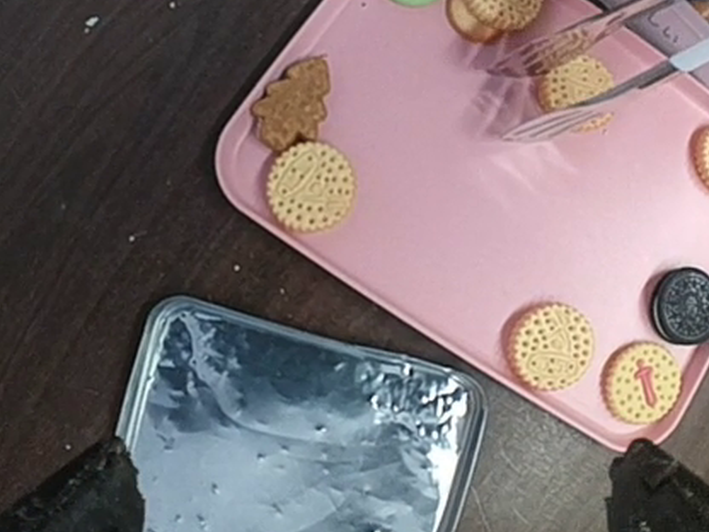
1. Would the gripper's fingertips be short of the shallow silver metal lid after a 2.2 inches push forward?
1. No
2. Yes
2. Yes
2. is the robot's gripper to the right of the shallow silver metal lid?
1. No
2. Yes
2. Yes
3. Will the fingertips go beyond the pink tray at <469, 225> if the gripper is pushed forward 20 inches?
1. Yes
2. No
1. Yes
4. Which direction, right or left, gets the shallow silver metal lid over to the pink tray at <469, 225>?
1. right
2. left
1. right
